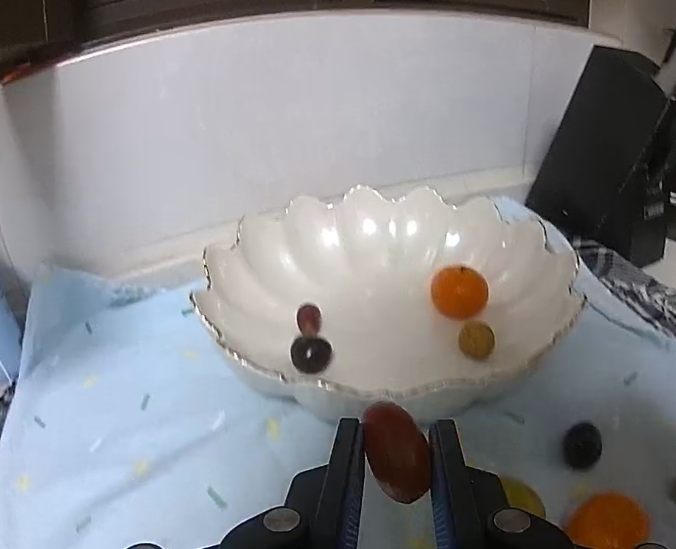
**Question:** Pixel (657, 183) and the red fruit located at (398, 463): which one is nearer to the camera?
**Answer:** the red fruit located at (398, 463)

**Question:** Which one's further back, pixel (372, 129) or pixel (477, 547)?
**Answer:** pixel (372, 129)

**Question:** Estimate the camera's range to pixel (38, 446). (in centimetres)
**Answer:** about 27.9 cm

**Question:** In three-dimensional space, how far apart are pixel (622, 470) and the red fruit located at (398, 463), in centimetres?
**Answer:** about 21.1 cm

**Question:** Is pixel (521, 467) or pixel (184, 201) the nearer one?
**Answer:** pixel (521, 467)

**Question:** Check whether the distance from the camera to pixel (622, 470) exceeds 11 cm.
**Answer:** yep

